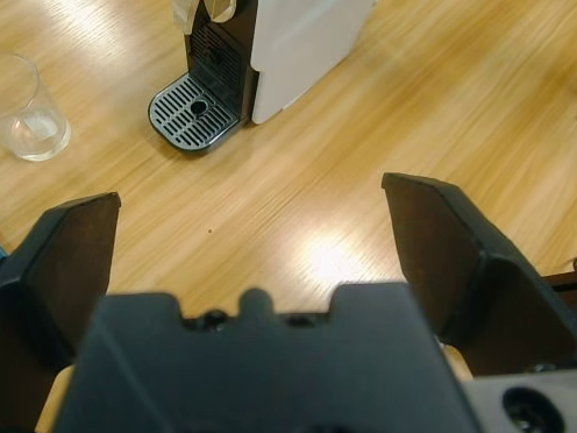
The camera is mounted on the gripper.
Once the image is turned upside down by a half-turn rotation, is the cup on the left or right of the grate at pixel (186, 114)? Right
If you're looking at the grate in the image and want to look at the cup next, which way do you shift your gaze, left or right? Left
